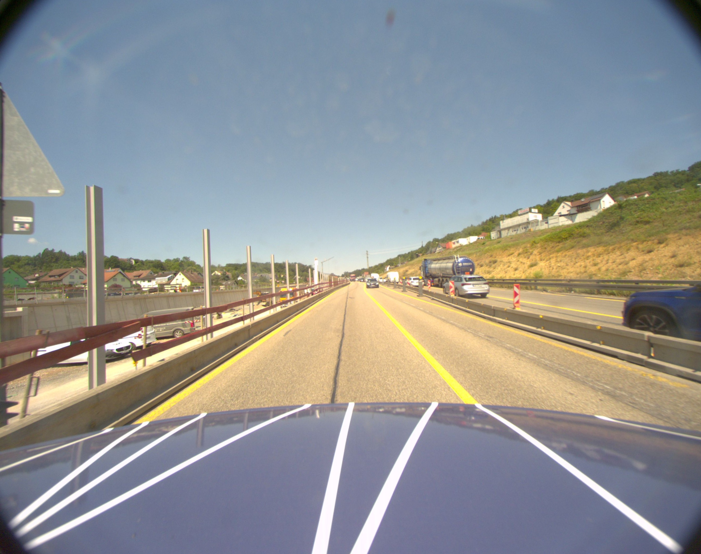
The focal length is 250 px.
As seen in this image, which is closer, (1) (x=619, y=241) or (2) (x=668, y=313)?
(2) (x=668, y=313)

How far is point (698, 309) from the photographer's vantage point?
395 centimetres

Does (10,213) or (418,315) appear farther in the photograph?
(418,315)

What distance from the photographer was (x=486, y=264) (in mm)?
40497

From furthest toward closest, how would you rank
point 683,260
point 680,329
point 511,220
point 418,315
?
point 511,220, point 683,260, point 418,315, point 680,329

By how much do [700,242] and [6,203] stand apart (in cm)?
2688

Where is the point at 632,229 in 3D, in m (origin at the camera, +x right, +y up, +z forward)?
(23.59, 4.20, 20.68)

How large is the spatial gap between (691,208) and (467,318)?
23.2 metres

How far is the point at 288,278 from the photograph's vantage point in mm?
26351

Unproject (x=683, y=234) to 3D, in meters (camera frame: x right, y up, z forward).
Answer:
(21.63, 2.94, 16.07)

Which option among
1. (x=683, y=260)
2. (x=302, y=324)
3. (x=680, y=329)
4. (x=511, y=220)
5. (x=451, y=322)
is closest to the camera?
(x=680, y=329)

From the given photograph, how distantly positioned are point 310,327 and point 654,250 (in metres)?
23.7

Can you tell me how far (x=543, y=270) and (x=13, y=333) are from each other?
48.4 meters

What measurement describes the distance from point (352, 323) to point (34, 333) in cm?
3026

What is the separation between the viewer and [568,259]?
23840 millimetres

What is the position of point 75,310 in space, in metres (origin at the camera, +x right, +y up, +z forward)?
(-27.95, -3.09, 24.88)

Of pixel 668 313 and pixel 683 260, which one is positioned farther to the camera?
pixel 683 260

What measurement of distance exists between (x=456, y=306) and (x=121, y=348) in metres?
11.1

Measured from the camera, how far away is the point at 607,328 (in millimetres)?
6771

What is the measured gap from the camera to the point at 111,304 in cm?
2875

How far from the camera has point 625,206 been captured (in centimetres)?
2202

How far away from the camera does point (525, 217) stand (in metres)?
74.1

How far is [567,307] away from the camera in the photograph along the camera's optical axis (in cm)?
1058
